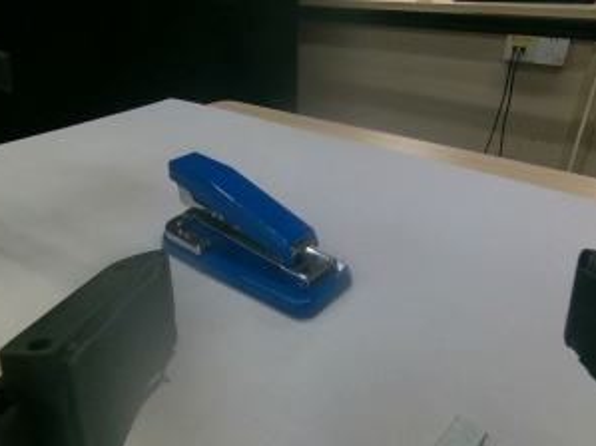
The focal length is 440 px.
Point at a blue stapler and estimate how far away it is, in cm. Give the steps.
Pixel: (238, 235)
Endpoints: (228, 284), (272, 199)
Apparent size = sqrt((272 - 228)^2 + (284 - 199)^2) = 96 px
True size: about 5.7 cm
Depth = focal length * true size / apparent size = 440 * 5.7 / 96 = 26.1 cm
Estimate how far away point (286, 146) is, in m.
0.467
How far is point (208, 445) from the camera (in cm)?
17.5
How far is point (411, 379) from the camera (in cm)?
20.2
